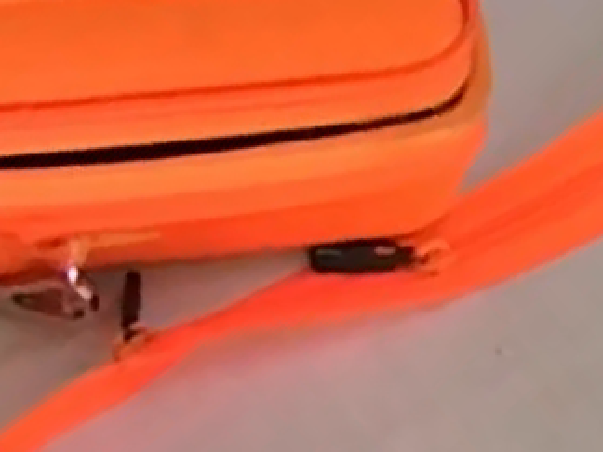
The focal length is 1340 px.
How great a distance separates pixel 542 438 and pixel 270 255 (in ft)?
0.301

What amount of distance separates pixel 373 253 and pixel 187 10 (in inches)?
3.42

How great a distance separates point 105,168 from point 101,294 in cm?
4.6

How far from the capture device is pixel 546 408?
14.02 inches

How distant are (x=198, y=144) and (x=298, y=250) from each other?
0.056 meters

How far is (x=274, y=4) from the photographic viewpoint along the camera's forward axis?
13.84 inches

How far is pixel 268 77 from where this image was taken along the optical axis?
342 mm

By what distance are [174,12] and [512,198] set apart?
11.5cm

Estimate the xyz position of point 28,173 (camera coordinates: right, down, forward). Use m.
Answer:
(-0.067, -0.013, 0.339)

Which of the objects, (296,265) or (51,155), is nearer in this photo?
(51,155)

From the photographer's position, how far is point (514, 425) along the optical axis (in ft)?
1.156

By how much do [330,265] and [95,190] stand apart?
7.4 centimetres

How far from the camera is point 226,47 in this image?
345 millimetres

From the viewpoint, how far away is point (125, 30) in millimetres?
345

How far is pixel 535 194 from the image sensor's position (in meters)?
0.395

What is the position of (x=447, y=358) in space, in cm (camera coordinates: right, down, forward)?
(4.0, 3.6, 36.4)

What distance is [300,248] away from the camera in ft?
1.259

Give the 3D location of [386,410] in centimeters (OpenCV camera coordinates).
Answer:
(2.2, 4.8, 35.3)

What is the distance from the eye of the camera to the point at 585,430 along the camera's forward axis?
35.3 centimetres

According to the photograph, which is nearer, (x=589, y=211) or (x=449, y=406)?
(x=449, y=406)
